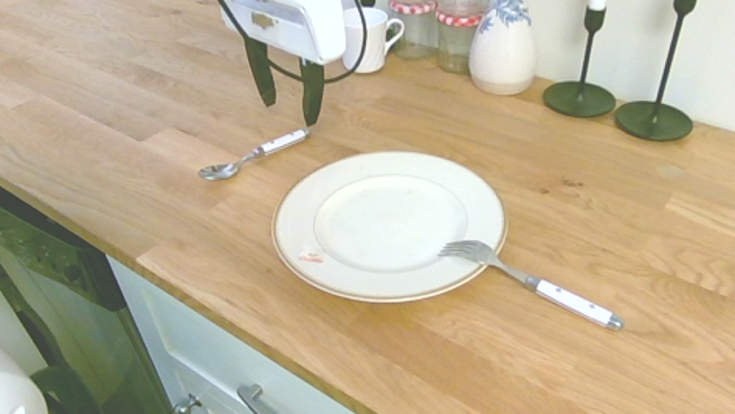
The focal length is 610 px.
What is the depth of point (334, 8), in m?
0.661
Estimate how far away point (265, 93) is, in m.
0.805
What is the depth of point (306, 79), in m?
0.722
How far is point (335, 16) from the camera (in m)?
0.664
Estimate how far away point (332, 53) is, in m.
0.677
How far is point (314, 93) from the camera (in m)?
0.741
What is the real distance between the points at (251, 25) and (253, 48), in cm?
4.0
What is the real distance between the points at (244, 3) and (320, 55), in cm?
13.8
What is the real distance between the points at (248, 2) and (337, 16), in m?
0.132
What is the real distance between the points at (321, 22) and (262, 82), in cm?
17.6
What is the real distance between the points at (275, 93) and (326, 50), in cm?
17.4
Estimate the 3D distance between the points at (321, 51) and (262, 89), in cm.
16.6
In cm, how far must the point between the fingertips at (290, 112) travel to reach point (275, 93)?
4.2
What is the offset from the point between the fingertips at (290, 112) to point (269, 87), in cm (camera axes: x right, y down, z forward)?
-3.0, -3.4, 0.7
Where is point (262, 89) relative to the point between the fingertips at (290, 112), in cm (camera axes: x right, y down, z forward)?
-3.7, -3.1, 0.2
